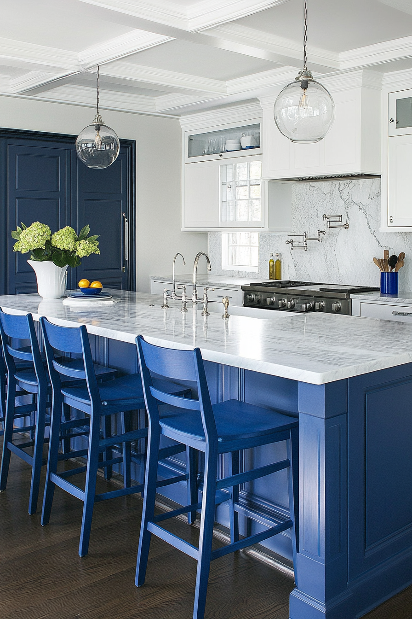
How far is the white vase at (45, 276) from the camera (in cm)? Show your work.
Edge pixels: (30, 265), (67, 265)
Physical size ≈ 25.8 cm
Size in pixels = 67 - 30 = 37 px
Focal length ≈ 610 px
Distance = focal length * physical size / size in pixels = 610 * 25.8 / 37 = 425.4 cm
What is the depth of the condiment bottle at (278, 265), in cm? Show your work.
Edge pixels: (278, 253), (278, 280)
Physical size ≈ 27.7 cm
Size in pixels = 280 - 253 = 27 px
Distance = focal length * physical size / size in pixels = 610 * 27.7 / 27 = 625.8 cm
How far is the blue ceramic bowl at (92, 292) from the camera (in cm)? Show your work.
Edge pixels: (80, 289), (102, 289)
Physical size ≈ 15.1 cm
Size in pixels = 102 - 80 = 22 px
Distance = focal length * physical size / size in pixels = 610 * 15.1 / 22 = 418.7 cm
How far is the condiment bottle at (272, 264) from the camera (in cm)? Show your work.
Edge pixels: (271, 252), (271, 279)
Physical size ≈ 28.0 cm
Size in pixels = 279 - 252 = 27 px
Distance = focal length * physical size / size in pixels = 610 * 28.0 / 27 = 632.6 cm
